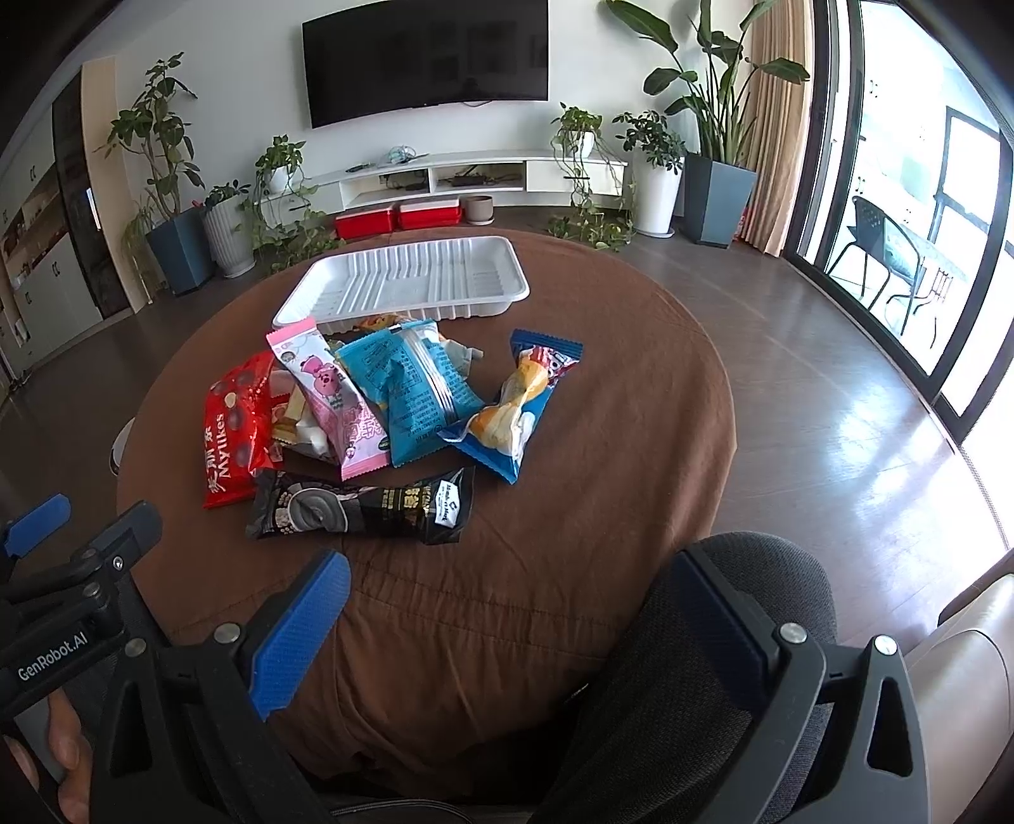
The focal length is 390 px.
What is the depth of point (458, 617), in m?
0.190
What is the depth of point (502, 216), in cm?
194.3
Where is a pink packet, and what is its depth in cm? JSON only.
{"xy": [333, 393], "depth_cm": 23.1}
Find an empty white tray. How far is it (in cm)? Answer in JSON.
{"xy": [406, 283], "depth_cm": 45.3}
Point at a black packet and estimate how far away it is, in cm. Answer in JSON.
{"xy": [362, 504], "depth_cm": 20.4}
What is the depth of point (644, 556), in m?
0.210
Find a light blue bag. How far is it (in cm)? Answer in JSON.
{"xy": [416, 387], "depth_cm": 24.7}
